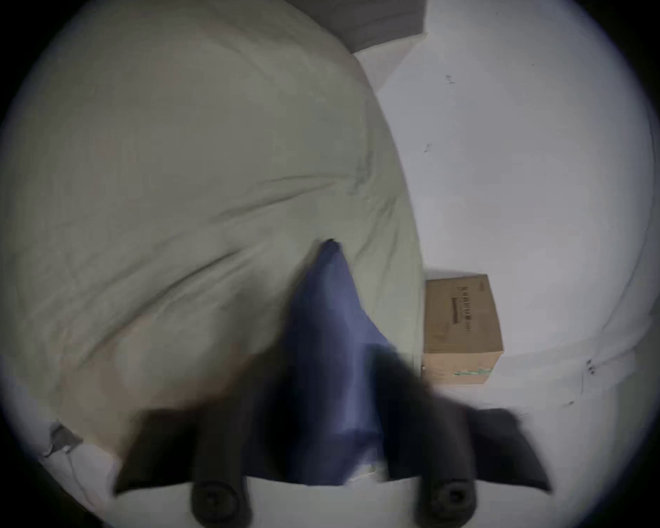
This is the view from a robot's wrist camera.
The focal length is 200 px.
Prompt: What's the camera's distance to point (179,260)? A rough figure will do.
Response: 71 mm

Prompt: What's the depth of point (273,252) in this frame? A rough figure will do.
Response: 122 mm

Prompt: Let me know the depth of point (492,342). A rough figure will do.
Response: 831 mm

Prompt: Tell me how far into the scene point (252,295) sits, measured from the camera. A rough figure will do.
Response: 105 mm

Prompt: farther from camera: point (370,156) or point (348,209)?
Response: point (370,156)

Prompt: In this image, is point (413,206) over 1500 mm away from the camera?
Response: no

